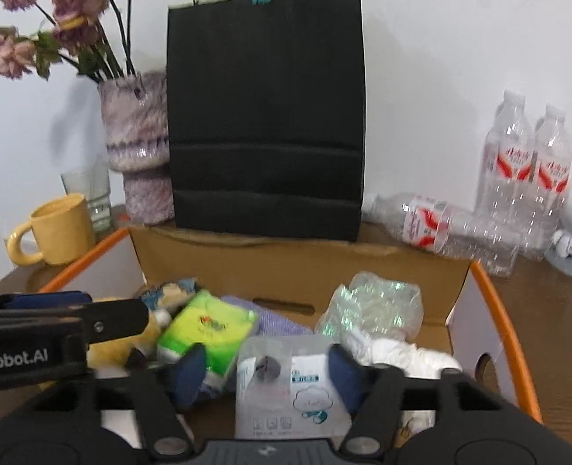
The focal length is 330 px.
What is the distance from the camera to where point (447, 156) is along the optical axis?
0.431 metres

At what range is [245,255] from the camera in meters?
0.285

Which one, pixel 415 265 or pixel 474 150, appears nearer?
pixel 415 265

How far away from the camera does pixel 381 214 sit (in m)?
0.437

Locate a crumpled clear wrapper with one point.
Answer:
(373, 308)

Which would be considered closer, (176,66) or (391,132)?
(176,66)

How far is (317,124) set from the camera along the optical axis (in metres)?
0.357

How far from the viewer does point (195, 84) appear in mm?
377

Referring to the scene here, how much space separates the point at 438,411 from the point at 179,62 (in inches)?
17.35

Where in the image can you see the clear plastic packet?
[290, 389]

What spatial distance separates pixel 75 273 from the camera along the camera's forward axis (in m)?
0.236

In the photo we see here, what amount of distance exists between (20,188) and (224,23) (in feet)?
2.819

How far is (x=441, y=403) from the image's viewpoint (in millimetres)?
65

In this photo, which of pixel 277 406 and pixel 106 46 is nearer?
pixel 277 406

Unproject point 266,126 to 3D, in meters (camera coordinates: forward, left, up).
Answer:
(0.377, 0.022, 0.127)

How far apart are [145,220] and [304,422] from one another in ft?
1.442

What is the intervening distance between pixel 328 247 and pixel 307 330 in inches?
2.69

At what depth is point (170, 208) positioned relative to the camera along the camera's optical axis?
50.8 centimetres

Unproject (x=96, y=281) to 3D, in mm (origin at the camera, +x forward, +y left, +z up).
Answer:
(261, 174, -41)
